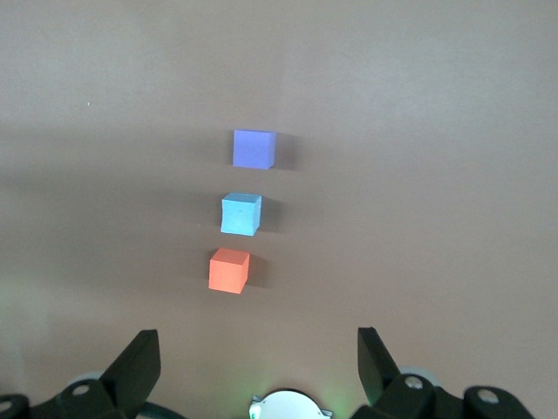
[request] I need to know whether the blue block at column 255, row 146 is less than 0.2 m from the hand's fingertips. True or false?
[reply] false
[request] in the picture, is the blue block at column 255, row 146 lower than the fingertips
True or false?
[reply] false
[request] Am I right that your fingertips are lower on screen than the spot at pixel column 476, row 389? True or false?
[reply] false
